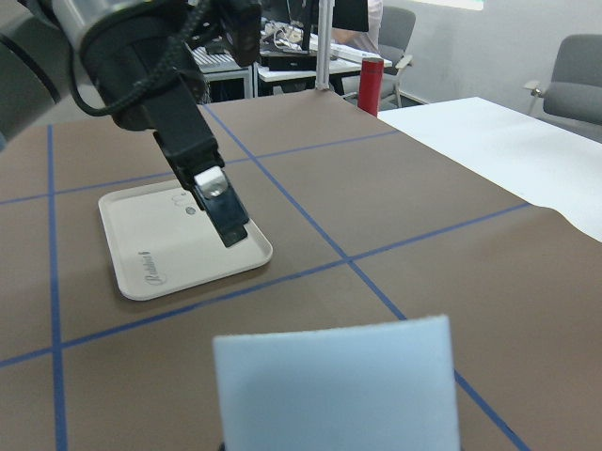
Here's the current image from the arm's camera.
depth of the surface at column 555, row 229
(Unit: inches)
29.1 inches.

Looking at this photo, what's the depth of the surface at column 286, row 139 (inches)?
41.5 inches.

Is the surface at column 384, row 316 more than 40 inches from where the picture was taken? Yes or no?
No.

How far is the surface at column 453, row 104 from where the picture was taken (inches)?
63.3 inches.

